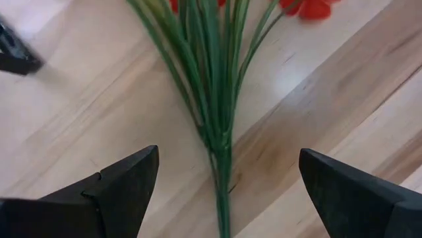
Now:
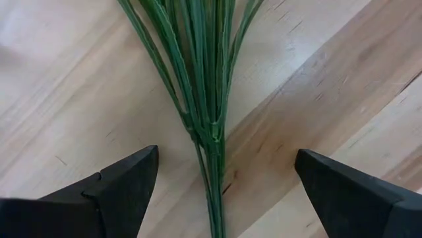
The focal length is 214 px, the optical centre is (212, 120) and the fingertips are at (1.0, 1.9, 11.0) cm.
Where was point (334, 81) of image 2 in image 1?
[321, 102]
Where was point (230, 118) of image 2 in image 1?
[236, 130]
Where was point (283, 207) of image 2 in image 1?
[279, 205]
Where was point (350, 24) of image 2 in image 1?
[331, 58]
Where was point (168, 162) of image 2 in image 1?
[183, 165]
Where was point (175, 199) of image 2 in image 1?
[187, 198]
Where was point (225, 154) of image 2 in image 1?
[231, 160]
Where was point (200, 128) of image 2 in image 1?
[213, 137]
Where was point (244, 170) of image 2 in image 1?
[247, 174]
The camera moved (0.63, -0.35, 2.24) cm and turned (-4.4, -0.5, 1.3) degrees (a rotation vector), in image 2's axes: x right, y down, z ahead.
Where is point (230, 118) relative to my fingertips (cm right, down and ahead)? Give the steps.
Match in image 1: (236, 130)
Lens distortion: small
Without the rotation = (236, 130) rotated by (4.4, 0.5, -1.3) degrees = (238, 113)
Shift in x = 238 - 230 = 8 px, too small to triangulate
Estimated depth ≈ 10.2 cm
Right of the camera = (x - centre x) × depth / focal length = (230 - 212) × 10.2 / 214 = 0.9 cm
Down from the camera = (y - centre y) × depth / focal length = (118 - 120) × 10.2 / 214 = -0.1 cm
From the fingertips = (right, down, depth) - fingertips = (0.9, -0.1, 10.2) - (1.0, 1.9, 11.0) = (-0.1, -2.0, -0.8) cm
Between the fingers? no
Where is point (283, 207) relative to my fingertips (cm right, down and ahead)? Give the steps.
Match in image 1: (279, 205)
Lens distortion: small
Without the rotation = (279, 205) rotated by (4.4, 0.5, -1.3) degrees = (281, 185)
Shift in y = 185 - 207 = -22 px
Pixels from centre = 185 - 120 = 65 px
Depth = (focal length × move down - pixels from centre × move ahead) / shift = (214 × (-0.35) - 65 × 2.24) / (-22) = (-74.9 - 145.6) / (-22) = -220.5 / (-22) = 10.0 cm
Right of the camera = (x - centre x) × depth / focal length = (283 - 212) × 10.0 / 214 = 3.3 cm
Down from the camera = (y - centre y) × depth / focal length = (207 - 120) × 10.0 / 214 = 4.1 cm
From the fingertips = (right, down, depth) - fingertips = (3.3, 4.1, 10.0) - (1.0, 1.9, 11.0) = (2.3, 2.2, -1.0) cm
Between the fingers? maybe
